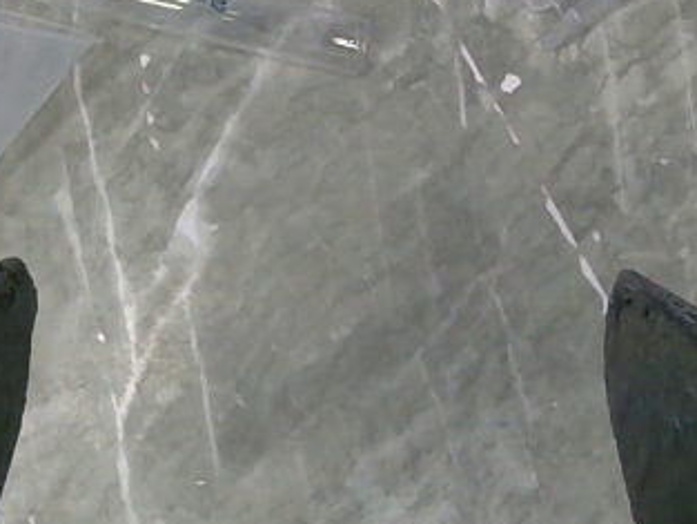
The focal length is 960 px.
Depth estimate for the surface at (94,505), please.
32 cm
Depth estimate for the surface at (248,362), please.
33 cm
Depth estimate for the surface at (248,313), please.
33 cm
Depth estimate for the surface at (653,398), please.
13 cm
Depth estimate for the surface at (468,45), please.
33 cm
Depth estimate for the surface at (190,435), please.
32 cm
